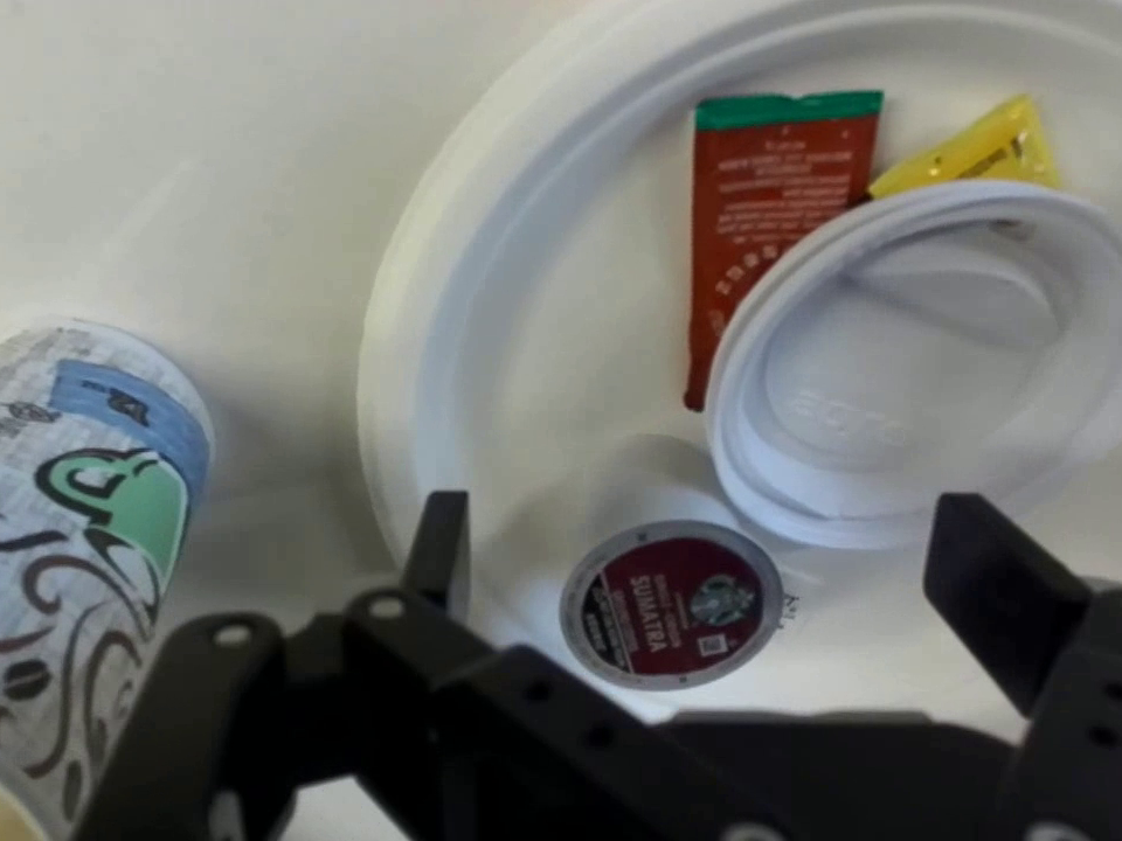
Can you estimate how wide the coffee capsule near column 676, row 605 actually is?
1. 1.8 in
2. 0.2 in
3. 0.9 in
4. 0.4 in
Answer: 1
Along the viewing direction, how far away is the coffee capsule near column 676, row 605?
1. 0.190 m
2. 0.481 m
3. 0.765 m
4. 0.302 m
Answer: 1
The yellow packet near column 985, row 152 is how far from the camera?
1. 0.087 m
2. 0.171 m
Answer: 2
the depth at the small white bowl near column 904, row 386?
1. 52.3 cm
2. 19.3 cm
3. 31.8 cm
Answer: 2
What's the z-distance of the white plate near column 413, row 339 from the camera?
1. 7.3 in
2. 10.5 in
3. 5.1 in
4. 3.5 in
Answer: 1
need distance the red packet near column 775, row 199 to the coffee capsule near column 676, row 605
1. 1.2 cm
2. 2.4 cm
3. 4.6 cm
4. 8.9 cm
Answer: 4
